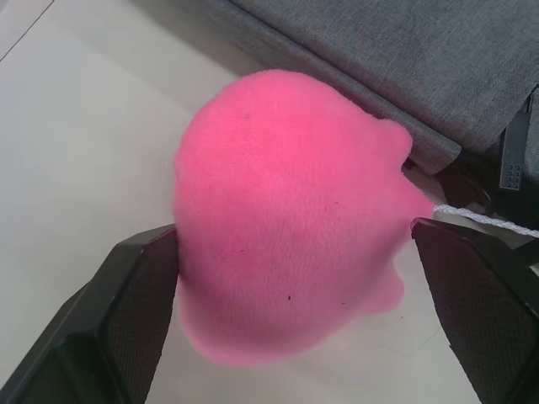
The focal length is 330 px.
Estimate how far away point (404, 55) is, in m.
0.12
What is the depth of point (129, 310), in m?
0.06
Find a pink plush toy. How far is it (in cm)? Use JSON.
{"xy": [296, 205], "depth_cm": 8.3}
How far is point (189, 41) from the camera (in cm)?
17.2
